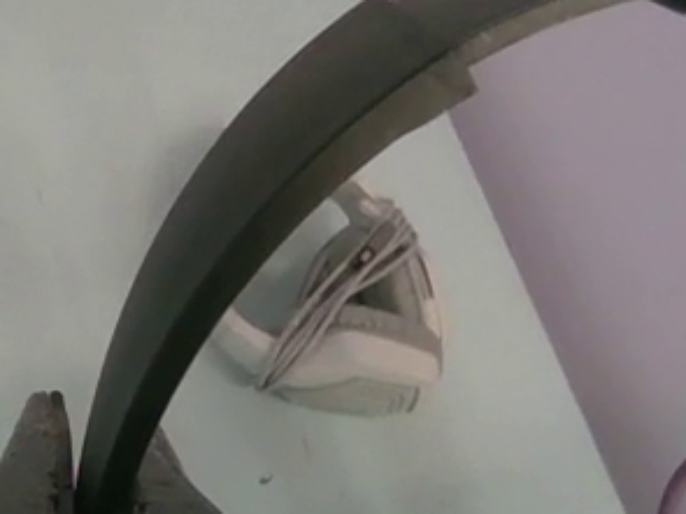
Estimate depth: the point at (x=22, y=217). -> Approximately 0.629 metres.
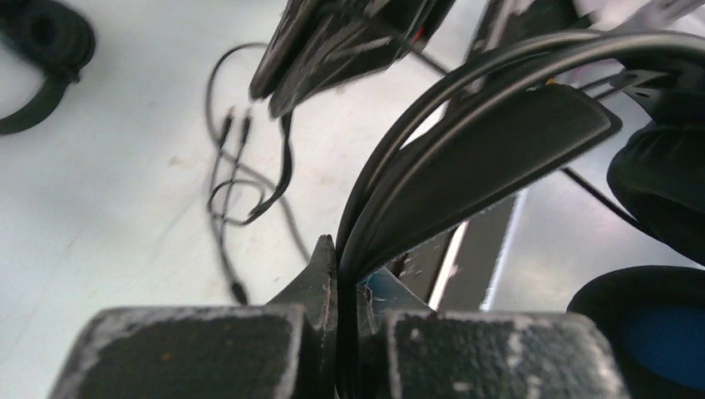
Estimate depth: the point at (x=264, y=233). -> Approximately 0.410 metres.
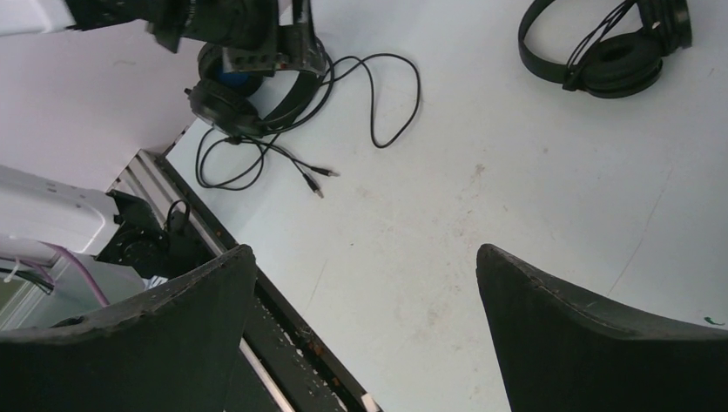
Estimate depth: the point at (x=678, y=50). -> Approximately 0.380 metres.
